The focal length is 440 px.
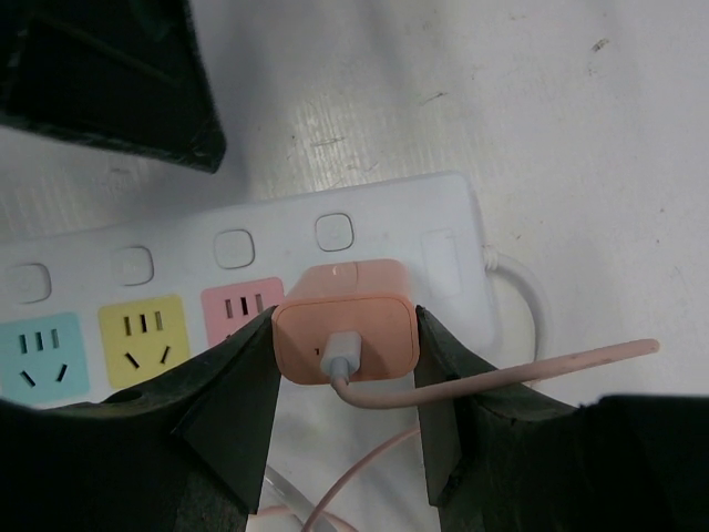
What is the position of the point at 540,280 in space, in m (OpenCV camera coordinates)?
(0.087, 0.009, 0.215)

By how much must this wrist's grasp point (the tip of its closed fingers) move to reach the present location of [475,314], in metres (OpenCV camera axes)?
(0.052, 0.003, 0.033)

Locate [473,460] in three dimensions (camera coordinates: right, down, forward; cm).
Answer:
(1.6, 2.8, 6.2)

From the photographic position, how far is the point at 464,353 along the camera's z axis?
0.10m

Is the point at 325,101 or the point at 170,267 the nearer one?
the point at 170,267

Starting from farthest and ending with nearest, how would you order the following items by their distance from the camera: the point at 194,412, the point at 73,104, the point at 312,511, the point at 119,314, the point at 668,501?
the point at 312,511, the point at 119,314, the point at 73,104, the point at 194,412, the point at 668,501

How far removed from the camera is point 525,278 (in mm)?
215

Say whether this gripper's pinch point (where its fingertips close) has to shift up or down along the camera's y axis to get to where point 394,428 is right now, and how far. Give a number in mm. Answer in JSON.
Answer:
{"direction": "down", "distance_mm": 61}

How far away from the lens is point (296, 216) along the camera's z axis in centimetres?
17.9

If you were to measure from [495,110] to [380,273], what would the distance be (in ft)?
0.39

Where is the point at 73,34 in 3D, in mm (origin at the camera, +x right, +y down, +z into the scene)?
(-66, -52, 98)

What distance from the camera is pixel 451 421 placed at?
0.08 m

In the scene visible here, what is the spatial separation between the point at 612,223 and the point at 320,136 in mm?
151

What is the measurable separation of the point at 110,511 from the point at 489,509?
52 millimetres

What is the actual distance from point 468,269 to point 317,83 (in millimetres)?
115

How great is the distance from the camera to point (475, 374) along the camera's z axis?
3.51 inches

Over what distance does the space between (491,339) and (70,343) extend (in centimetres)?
17.3

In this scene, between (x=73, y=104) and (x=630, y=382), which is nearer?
(x=73, y=104)

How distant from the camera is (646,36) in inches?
8.64

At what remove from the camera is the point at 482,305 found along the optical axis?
0.18 meters

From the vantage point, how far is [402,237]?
7.12 inches

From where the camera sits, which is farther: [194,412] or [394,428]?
[394,428]

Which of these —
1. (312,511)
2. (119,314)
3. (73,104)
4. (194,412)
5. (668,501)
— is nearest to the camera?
(668,501)

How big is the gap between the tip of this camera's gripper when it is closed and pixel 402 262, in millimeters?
43

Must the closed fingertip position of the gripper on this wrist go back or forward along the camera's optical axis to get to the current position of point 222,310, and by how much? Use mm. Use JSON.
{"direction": "forward", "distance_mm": 28}

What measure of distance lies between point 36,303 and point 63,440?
164mm

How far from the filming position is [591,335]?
0.22m
